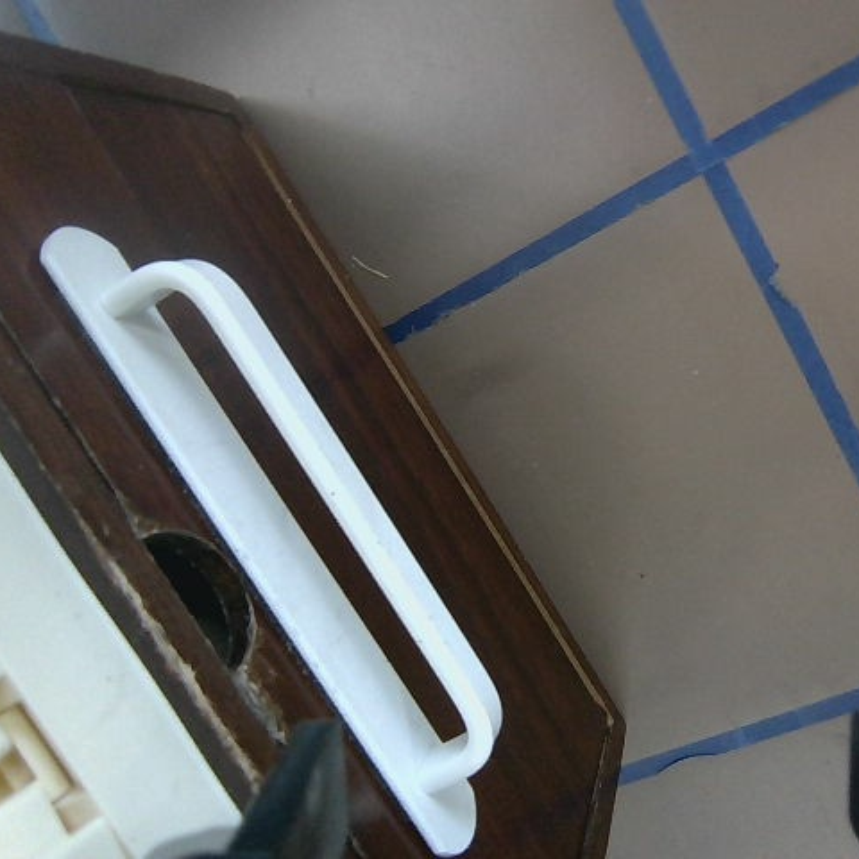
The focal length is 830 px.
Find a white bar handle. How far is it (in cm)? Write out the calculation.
Pixel: (115, 299)
Edge pixels: (138, 270), (468, 775)
Span in pixels = √((468 - 138)² + (775 - 270)²) = 603 px
Actual span ≈ 16.6 cm
Depth = focal length · actual span / span in pixels = 830 · 16.6 / 603 = 22.8 cm
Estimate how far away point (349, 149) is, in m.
0.37
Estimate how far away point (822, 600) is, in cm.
37.1
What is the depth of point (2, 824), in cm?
15.7
